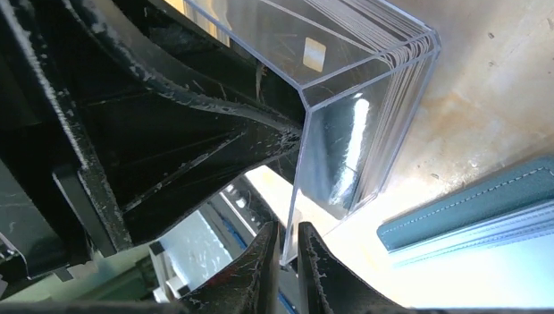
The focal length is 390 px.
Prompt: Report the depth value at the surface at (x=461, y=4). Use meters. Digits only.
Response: 0.119

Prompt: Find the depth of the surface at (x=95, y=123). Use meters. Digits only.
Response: 0.104

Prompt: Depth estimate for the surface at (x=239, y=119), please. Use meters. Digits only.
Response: 0.133

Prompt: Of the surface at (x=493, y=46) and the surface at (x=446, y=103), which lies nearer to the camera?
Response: surface at (x=493, y=46)

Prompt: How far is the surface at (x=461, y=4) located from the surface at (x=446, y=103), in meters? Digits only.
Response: 0.034

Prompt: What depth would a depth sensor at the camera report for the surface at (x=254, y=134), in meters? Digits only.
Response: 0.143

